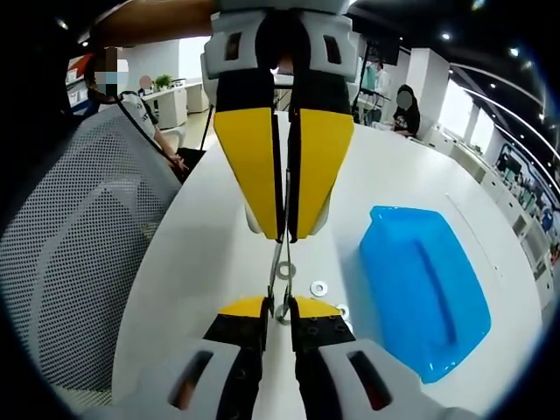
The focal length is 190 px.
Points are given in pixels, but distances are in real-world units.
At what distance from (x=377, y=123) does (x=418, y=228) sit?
7.453 ft

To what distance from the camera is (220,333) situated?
0.064 meters

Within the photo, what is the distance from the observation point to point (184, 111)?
2.700 metres

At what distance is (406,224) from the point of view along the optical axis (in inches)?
6.98

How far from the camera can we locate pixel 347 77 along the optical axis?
0.202 feet

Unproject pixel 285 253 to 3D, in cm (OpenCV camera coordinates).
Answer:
(0.3, 3.9, 18.0)

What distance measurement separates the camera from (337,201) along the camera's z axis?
25.1 centimetres

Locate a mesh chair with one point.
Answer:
(83, 254)

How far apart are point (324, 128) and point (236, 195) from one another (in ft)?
0.636

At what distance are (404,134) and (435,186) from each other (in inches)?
75.37

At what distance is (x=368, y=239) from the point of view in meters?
0.170

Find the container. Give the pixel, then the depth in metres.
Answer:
[429, 280], 0.160 metres

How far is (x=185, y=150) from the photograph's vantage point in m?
0.781

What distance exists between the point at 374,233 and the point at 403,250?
7.6 centimetres

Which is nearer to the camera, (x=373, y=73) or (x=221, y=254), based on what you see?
(x=221, y=254)

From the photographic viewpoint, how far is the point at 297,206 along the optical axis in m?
0.065

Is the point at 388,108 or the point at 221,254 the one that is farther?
the point at 388,108

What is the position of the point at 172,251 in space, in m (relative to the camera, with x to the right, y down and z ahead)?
(-0.113, 0.039, 0.164)

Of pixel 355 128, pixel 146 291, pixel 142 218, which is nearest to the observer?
pixel 146 291
